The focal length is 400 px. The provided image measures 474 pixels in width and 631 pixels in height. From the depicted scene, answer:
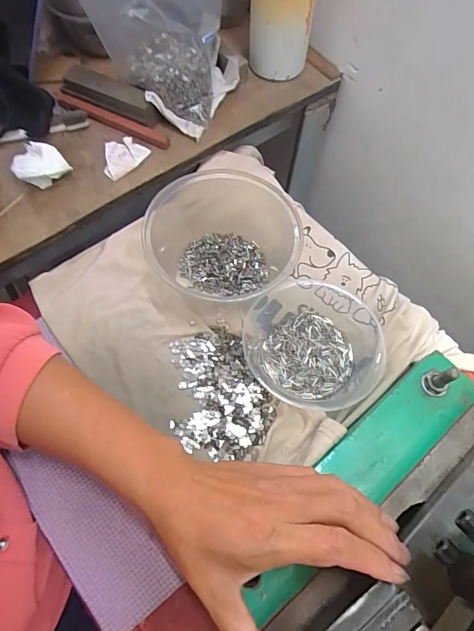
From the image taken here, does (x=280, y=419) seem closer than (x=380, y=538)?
No

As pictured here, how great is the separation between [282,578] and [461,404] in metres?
0.190

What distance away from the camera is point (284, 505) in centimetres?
23.6

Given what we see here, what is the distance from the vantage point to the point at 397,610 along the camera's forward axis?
0.219m

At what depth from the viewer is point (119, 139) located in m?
0.445

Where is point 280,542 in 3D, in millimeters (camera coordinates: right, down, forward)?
(24, 125, 217)

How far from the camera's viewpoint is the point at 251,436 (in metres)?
0.344

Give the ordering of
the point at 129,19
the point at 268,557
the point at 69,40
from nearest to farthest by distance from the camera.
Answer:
the point at 268,557
the point at 129,19
the point at 69,40

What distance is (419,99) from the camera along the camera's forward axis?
0.478 meters

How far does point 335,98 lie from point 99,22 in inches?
11.81

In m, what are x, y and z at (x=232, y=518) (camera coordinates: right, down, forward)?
(-0.003, 0.118, 0.230)

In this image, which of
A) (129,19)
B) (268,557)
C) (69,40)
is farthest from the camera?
(69,40)

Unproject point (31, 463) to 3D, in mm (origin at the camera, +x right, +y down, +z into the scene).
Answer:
(-178, 129, 344)

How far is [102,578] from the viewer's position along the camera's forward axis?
0.315m

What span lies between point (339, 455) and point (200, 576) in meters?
0.135

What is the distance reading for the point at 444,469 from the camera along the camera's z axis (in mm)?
291

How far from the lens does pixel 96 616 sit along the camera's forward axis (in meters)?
0.303

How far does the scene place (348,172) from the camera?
0.603 meters

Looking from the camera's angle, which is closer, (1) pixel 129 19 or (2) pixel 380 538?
(2) pixel 380 538

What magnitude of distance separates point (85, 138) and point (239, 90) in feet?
0.620

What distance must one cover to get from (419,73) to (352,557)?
19.35 inches

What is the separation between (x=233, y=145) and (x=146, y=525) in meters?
0.418

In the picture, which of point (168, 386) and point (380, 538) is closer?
point (380, 538)
